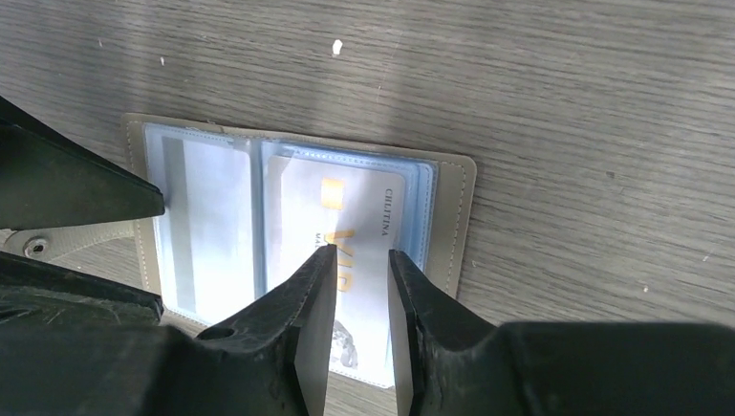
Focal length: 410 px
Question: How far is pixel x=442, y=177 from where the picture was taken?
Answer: about 149 millimeters

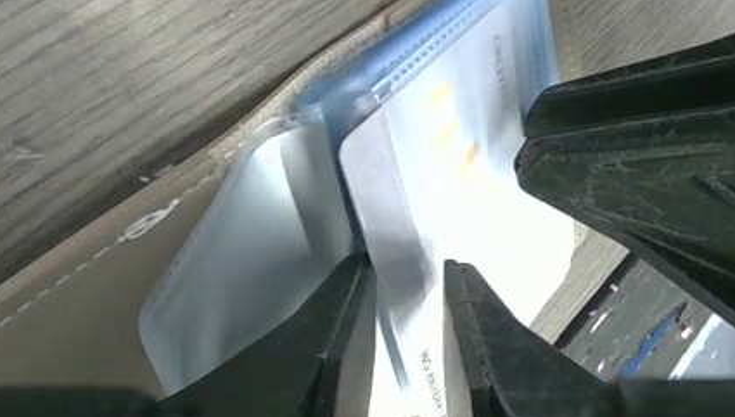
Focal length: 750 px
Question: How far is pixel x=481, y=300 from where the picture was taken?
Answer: about 116 millimeters

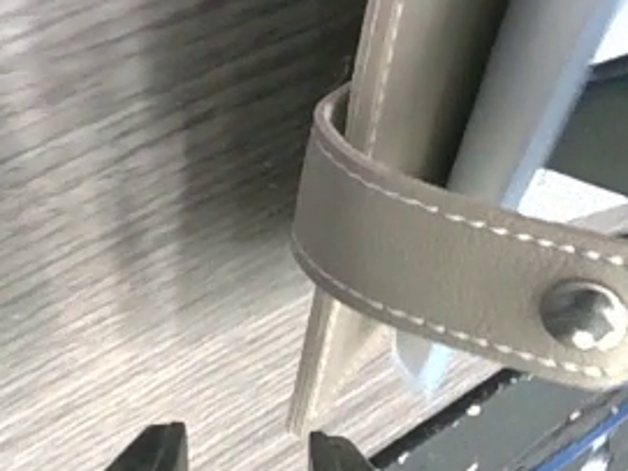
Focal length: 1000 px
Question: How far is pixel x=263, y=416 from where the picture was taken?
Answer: about 216 millimeters

